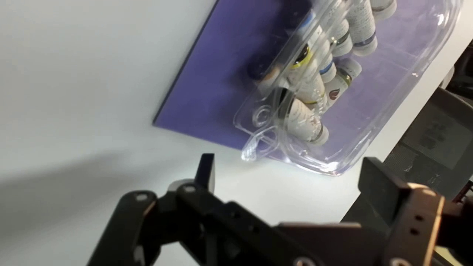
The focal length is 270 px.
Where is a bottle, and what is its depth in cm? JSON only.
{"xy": [349, 69], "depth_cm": 25.8}
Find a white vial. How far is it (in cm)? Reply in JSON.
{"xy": [388, 11], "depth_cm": 24.2}
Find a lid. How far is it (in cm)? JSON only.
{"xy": [365, 50], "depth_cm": 25.3}
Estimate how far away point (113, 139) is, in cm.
18.6
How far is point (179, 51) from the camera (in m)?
0.18
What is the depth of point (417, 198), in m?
0.11
